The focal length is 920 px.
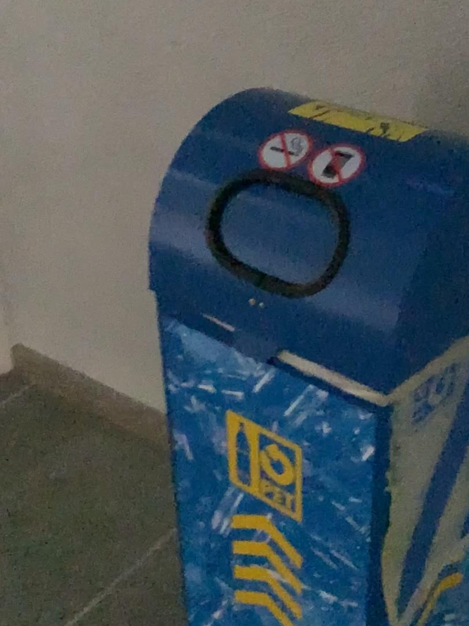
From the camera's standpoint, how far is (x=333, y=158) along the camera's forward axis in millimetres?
1063

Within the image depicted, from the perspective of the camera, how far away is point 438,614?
4.71 ft

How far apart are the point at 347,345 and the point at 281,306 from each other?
0.32 feet

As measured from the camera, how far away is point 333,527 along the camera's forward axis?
3.85 feet

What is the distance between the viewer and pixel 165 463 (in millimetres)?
2252

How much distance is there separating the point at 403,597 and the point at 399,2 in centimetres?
89

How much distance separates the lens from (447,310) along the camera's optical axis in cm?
107

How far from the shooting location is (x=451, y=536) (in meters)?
1.36

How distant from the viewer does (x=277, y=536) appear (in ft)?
4.18

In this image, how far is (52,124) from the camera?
2.09 m

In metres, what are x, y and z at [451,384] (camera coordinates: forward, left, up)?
(1.15, -0.27, -0.09)

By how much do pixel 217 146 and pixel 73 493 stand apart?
126 centimetres

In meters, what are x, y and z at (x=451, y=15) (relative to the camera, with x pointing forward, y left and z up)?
(1.36, -0.33, 0.45)

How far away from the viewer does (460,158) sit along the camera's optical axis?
3.33 feet

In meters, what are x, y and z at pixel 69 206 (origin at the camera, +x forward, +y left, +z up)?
(2.18, 0.39, 0.25)

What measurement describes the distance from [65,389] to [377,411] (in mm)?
1597
